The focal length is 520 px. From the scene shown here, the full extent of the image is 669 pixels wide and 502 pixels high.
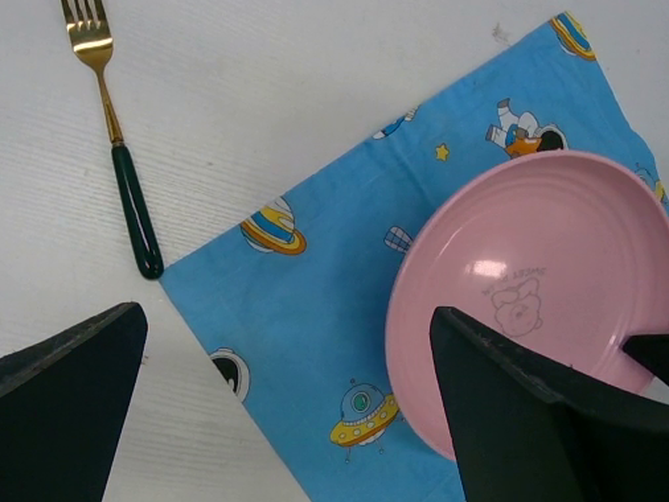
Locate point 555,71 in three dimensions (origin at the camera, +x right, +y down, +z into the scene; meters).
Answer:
(0.178, -0.144, 0.424)

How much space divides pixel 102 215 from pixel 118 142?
0.046 meters

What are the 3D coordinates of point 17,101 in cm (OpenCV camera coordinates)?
(-18.7, -8.9, 29.5)

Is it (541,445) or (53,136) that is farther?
(53,136)

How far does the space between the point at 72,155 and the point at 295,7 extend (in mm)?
179

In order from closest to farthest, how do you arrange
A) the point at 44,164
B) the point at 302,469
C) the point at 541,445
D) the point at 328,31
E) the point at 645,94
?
the point at 541,445 → the point at 44,164 → the point at 302,469 → the point at 328,31 → the point at 645,94

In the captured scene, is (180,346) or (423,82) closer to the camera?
(180,346)

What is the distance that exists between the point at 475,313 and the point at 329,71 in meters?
0.192

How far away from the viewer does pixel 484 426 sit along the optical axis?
0.108 metres

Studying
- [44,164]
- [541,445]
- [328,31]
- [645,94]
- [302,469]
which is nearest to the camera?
[541,445]

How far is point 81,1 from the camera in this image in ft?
1.008

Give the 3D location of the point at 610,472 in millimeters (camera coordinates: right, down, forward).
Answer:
(34, 28, 65)

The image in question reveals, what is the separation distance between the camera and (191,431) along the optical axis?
31.7 centimetres

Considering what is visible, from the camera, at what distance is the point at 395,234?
1.209ft

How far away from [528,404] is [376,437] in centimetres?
28.8

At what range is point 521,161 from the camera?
0.288 m

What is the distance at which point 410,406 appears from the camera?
0.957 ft

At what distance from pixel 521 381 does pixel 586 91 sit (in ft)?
1.356

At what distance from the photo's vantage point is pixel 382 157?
0.368 m

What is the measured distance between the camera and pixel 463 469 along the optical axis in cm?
12.2

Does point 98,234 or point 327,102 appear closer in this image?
point 98,234

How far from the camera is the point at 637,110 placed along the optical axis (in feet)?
1.480

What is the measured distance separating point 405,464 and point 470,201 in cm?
19.0
